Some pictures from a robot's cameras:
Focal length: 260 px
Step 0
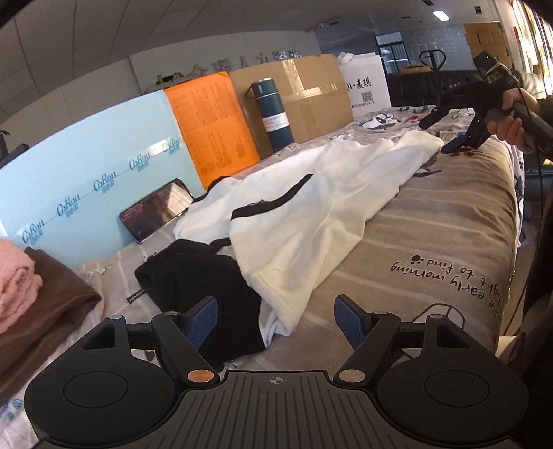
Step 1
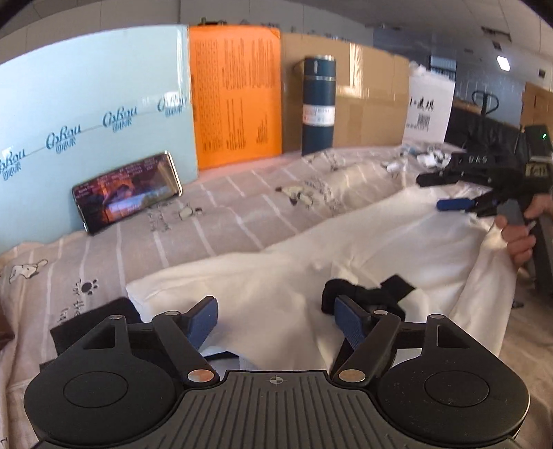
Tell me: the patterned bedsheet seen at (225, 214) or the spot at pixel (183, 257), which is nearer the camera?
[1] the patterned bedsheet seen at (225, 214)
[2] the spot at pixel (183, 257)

[2] the spot at pixel (183, 257)

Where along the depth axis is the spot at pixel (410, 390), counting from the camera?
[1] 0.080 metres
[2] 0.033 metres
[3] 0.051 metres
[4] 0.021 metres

[3] 0.051 metres

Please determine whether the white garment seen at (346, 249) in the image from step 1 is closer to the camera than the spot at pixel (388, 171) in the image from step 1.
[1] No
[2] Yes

[2] Yes

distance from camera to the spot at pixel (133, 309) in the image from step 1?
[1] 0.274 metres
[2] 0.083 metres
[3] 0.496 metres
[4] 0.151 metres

[4] 0.151 metres

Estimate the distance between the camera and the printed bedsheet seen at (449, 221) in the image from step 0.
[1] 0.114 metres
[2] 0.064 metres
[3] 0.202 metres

[3] 0.202 metres

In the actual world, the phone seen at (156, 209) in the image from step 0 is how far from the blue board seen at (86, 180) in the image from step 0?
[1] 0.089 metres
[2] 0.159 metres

[2] 0.159 metres

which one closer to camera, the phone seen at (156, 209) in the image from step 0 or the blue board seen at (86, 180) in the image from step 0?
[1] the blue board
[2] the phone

[1] the blue board

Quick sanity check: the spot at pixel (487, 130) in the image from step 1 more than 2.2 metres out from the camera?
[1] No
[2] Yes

[1] No

